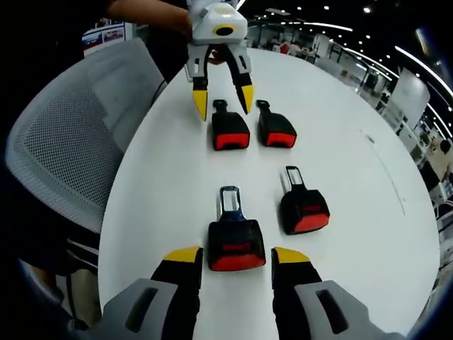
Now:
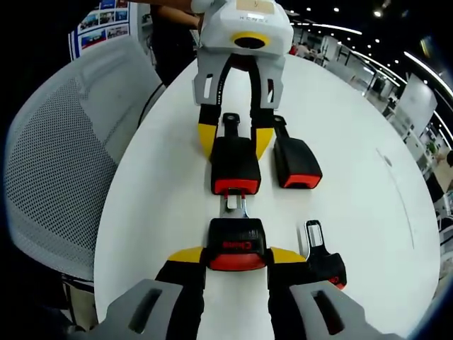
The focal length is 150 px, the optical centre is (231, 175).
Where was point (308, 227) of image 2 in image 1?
[288, 170]
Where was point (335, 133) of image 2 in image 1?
[315, 113]
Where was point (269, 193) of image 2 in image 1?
[255, 151]
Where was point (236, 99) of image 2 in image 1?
[227, 89]
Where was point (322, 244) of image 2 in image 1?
[302, 183]
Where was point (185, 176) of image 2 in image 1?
[189, 140]
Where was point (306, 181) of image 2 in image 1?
[283, 139]
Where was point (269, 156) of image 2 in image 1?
[255, 127]
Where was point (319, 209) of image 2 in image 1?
[298, 163]
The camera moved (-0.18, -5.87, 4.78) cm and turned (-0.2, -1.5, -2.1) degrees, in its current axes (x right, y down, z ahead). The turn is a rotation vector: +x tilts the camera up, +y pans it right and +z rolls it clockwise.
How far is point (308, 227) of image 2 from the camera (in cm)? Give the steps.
In image 1: (288, 170)
Lens distortion: too large to triangulate
Estimated depth ~ 14.2 cm
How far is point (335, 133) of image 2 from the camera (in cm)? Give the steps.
In image 1: (315, 113)
Lens distortion: too large to triangulate
Estimated depth ~ 27.1 cm
